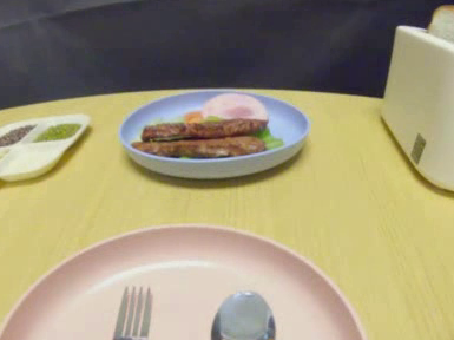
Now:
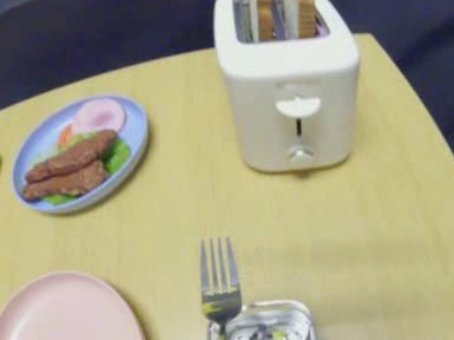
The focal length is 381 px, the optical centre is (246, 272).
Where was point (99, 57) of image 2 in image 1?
[215, 80]
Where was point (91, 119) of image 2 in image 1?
[226, 110]
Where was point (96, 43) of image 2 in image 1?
[218, 63]
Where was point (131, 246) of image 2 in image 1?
[295, 229]
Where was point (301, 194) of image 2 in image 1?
out of view
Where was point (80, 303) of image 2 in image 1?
[215, 282]
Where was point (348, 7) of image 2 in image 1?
out of view
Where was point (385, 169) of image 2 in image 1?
out of view
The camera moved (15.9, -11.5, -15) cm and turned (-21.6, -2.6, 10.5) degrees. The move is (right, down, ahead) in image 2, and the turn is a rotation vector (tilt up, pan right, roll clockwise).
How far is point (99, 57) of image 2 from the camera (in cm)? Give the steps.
Match in image 1: (215, 80)
Lens distortion: too large to triangulate
Estimated depth ≈ 58.3 cm
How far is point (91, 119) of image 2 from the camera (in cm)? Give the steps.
Match in image 1: (226, 110)
Lens distortion: too large to triangulate
Estimated depth ≈ 46.2 cm
